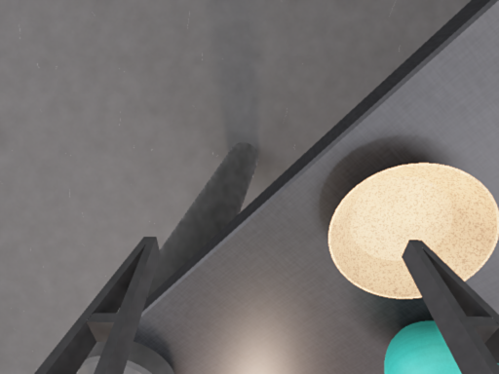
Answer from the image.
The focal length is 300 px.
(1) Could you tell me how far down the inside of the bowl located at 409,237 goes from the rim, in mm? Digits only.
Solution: 18
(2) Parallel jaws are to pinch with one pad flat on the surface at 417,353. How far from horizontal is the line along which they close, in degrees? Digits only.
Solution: 6
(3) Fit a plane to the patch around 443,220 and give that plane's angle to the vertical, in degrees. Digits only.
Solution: 90
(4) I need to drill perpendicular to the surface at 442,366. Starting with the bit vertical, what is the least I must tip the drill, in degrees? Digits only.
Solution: 64
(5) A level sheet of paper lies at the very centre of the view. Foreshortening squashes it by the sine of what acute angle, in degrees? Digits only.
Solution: 65
